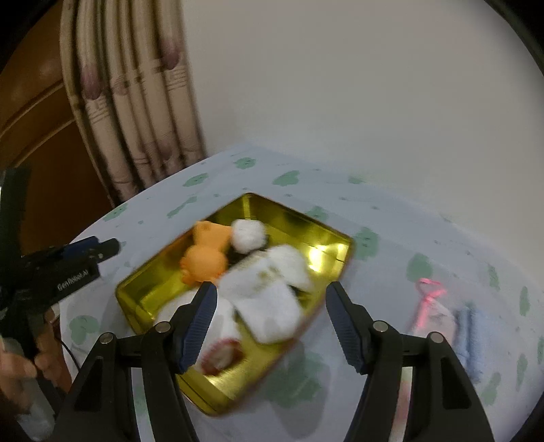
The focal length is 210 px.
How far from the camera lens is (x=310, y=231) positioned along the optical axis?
266mm

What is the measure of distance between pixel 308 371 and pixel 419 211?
1.137ft

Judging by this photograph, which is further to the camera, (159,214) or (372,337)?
(159,214)

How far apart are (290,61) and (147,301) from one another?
19.34 inches

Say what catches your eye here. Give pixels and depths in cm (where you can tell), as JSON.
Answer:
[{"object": "pink ribbon", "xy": [423, 315], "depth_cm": 19.0}, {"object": "blue cloth", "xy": [471, 337]}]

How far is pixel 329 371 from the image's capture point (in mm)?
168

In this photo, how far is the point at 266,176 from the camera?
1.394 ft

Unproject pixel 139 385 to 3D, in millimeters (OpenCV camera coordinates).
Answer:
(-145, 169, 146)

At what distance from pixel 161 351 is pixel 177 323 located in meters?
0.018

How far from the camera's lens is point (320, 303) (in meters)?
0.215

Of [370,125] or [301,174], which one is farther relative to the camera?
[301,174]

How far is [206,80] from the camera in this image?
49.1 centimetres

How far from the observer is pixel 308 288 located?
225 mm

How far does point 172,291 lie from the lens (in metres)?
0.236

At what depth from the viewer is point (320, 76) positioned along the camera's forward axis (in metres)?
0.310

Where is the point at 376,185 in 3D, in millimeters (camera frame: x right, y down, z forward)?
(212, -93, 377)

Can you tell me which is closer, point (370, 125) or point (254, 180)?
point (370, 125)

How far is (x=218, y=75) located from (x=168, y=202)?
1.289 ft
